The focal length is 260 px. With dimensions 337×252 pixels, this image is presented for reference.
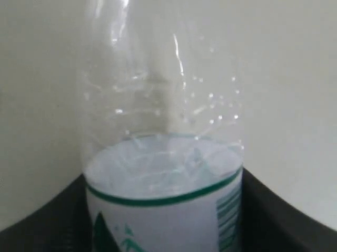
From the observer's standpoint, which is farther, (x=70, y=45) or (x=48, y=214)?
(x=70, y=45)

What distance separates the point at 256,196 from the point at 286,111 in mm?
63

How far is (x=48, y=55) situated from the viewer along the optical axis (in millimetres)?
115

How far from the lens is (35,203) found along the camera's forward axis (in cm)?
12.6

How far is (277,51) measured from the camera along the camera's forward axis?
0.130m

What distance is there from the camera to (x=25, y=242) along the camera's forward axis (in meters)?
0.063

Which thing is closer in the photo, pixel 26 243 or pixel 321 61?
pixel 26 243

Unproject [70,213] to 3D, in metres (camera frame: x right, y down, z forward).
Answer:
(-0.030, 0.030, 0.081)

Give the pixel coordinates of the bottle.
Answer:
(164, 210)

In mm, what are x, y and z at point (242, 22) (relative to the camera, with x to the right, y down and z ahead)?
(36, -45, 125)

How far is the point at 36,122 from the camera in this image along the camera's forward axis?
0.391ft

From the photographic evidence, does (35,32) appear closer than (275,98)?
Yes

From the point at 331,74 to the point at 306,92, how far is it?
17 millimetres

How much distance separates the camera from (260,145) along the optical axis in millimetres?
137

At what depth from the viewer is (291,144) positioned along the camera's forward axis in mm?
140

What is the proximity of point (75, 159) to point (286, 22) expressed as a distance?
0.403 ft

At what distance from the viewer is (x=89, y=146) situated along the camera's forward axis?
128mm

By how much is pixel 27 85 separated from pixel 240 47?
0.329 feet
